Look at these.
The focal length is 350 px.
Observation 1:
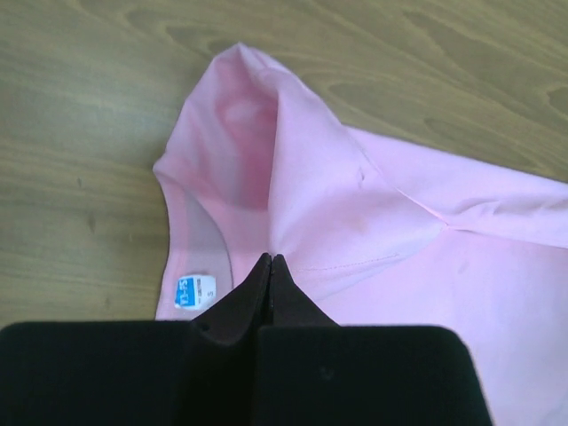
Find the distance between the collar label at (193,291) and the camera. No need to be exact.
The collar label at (193,291) is at a depth of 10 inches.
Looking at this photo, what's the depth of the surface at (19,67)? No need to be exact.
The estimated depth of the surface at (19,67) from the camera is 8 inches.
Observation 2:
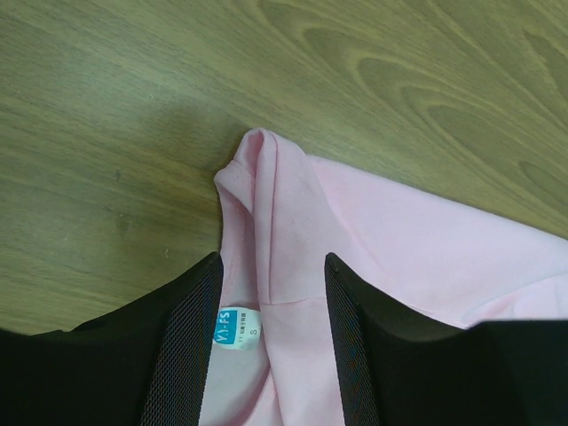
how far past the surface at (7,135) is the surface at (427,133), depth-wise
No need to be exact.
Along the optical axis, the surface at (427,133) is offset behind the surface at (7,135) by 3 inches.
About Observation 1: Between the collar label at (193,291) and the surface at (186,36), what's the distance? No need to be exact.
The distance of the collar label at (193,291) from the surface at (186,36) is about 7 inches.
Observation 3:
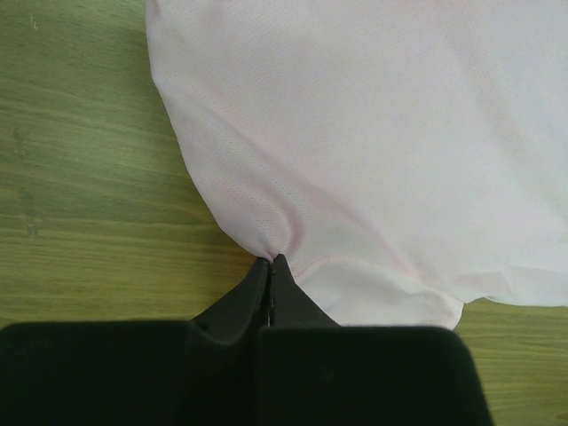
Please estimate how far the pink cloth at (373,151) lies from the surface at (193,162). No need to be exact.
The straight-line distance between the pink cloth at (373,151) and the surface at (193,162) is 4 inches.
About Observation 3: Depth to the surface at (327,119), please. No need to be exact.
The estimated depth of the surface at (327,119) from the camera is 7 inches.
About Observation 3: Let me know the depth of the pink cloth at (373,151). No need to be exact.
The depth of the pink cloth at (373,151) is 7 inches.
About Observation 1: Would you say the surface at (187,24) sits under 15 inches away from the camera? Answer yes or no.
yes
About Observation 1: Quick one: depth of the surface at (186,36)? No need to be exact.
The surface at (186,36) has a depth from the camera of 9 inches.
